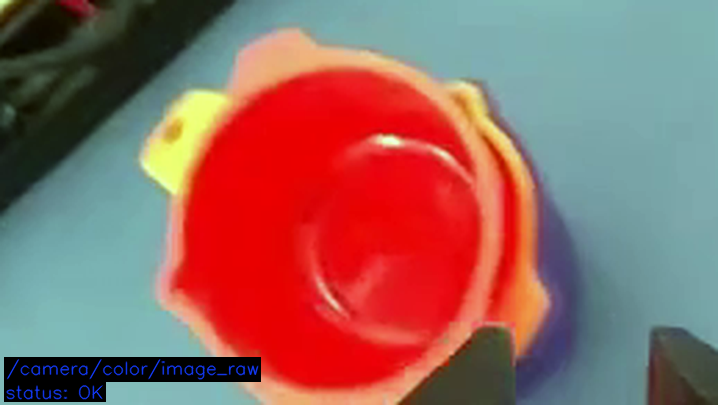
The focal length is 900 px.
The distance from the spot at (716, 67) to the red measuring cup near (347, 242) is 0.12m.
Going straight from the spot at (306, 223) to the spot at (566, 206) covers 0.08m.
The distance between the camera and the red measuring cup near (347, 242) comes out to 0.23m.
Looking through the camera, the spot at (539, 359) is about 0.24m away.
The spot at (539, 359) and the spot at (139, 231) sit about 0.16m from each other.
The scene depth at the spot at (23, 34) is 0.38m.
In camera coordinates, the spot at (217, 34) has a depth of 0.36m.
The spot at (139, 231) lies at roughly 0.33m from the camera.
